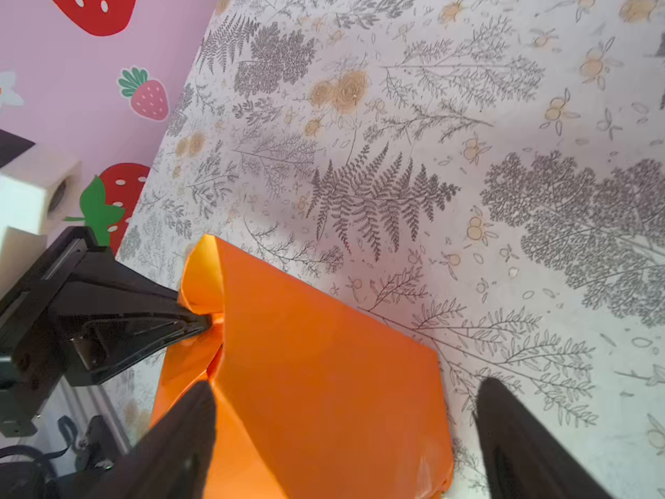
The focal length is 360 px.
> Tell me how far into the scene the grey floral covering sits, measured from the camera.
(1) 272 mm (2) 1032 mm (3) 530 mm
(1) 272 mm
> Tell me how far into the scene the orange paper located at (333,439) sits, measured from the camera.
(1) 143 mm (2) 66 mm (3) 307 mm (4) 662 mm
(1) 143 mm
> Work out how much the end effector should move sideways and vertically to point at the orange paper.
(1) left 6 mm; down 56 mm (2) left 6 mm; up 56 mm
(1) left 6 mm; down 56 mm
